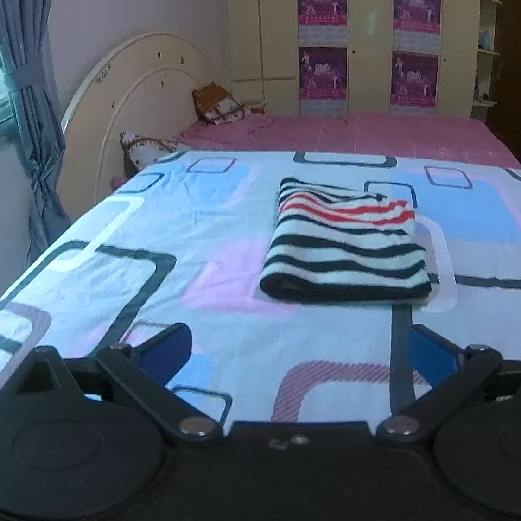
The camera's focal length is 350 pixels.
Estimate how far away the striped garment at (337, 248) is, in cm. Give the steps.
Physical size ≈ 19.9 cm
Endpoints: (272, 237), (425, 263)
Size in the image = sqrt((425 - 272)^2 + (263 - 237)^2) = 155 px
Depth = focal length * physical size / size in the image = 350 * 19.9 / 155 = 44.9 cm
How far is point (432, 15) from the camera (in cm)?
213.4
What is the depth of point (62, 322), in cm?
36.8
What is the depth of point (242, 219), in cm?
58.2
